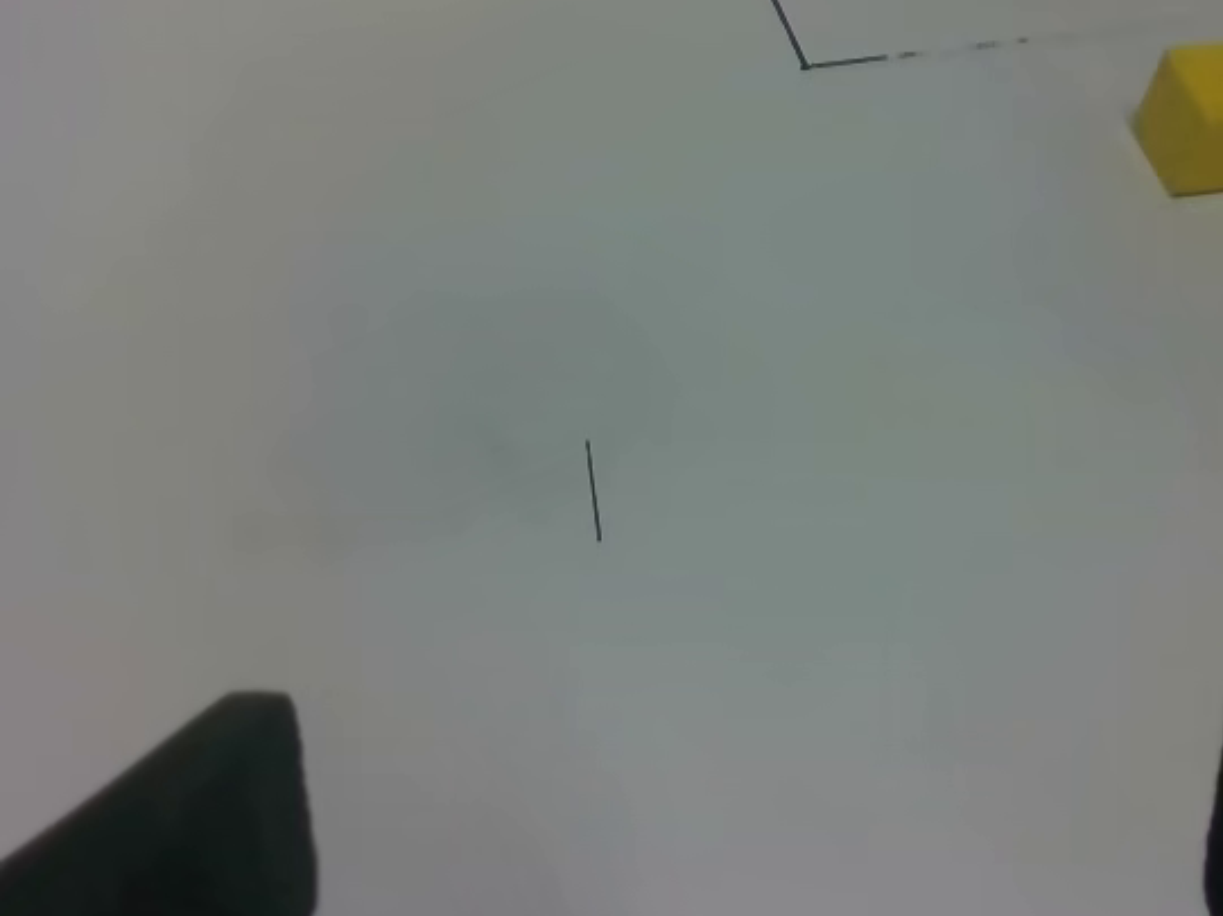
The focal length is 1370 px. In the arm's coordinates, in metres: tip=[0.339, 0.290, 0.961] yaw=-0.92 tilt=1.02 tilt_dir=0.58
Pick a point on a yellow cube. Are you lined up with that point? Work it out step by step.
Yellow cube: pixel (1217, 121)
Going straight down, the gripper lands: below the picture
Gap right in the picture ≈ 0.190 m
Gap up in the picture ≈ 0.308 m
Picture right, in the arm's axes = (cos(yaw), sin(yaw)) = (cos(-0.92), sin(-0.92)) = (0.606, -0.796)
Picture up, in the arm's axes = (-sin(yaw), cos(yaw)) = (0.796, 0.606)
Move = gap right * picture right + gap up * picture up = 0.190 * (0.606, -0.796) + 0.308 * (0.796, 0.606) = (0.360, 0.035) m
Target = tip + move = (0.339, 0.290) + (0.360, 0.035) = (0.699, 0.325) m
Length of the move = sqrt(0.360^2 + 0.035^2) = 0.362 m
Lined up (within 0.02 m)? 0.362 >= 0.02, so no
